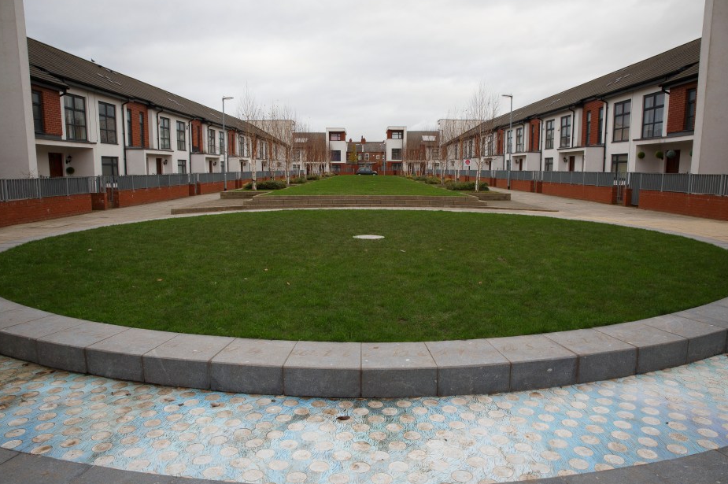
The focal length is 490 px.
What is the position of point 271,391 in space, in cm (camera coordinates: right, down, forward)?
(-78, 126, 410)

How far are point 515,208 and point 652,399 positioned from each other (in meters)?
18.1

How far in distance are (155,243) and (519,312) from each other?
801cm

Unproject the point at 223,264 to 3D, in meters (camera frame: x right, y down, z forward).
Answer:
(-2.36, 0.37, 8.26)

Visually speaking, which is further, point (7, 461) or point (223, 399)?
point (223, 399)

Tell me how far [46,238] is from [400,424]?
36.9 feet

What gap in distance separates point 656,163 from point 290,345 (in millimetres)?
29848

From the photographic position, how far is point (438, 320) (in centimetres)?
530

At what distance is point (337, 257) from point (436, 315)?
356 cm

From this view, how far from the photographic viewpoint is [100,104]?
2829 cm

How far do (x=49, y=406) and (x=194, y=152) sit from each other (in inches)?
1657

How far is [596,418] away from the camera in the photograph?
371cm

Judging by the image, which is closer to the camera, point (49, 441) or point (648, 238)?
point (49, 441)

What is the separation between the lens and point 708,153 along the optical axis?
19.7 meters

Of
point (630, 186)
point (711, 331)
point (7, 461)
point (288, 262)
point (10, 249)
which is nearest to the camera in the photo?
point (7, 461)

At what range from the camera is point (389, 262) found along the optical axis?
8340 millimetres

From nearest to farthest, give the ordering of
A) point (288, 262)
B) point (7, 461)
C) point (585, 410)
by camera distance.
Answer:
point (7, 461) → point (585, 410) → point (288, 262)

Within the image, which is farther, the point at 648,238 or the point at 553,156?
the point at 553,156

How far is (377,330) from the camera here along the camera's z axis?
4.98m

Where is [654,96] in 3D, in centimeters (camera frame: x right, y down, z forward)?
(1622, -813, 2710)

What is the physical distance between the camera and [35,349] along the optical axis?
15.4 ft

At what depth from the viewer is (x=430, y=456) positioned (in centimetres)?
319

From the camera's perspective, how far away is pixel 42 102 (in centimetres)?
2305
